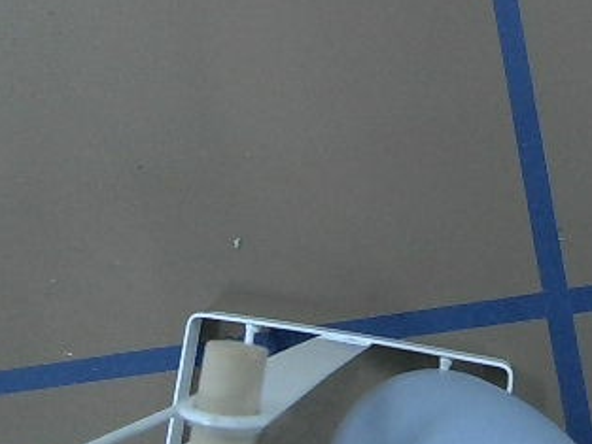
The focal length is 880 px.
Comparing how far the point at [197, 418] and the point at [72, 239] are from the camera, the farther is the point at [72, 239].
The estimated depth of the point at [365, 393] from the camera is 356 millimetres.
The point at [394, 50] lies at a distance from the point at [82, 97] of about 139 millimetres.
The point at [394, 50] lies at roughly 360 millimetres from the camera.
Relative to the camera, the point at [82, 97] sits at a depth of 392 millimetres.
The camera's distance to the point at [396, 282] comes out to 357 millimetres.
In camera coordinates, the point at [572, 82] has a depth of 343 millimetres.
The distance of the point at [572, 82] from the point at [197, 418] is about 226 millimetres.
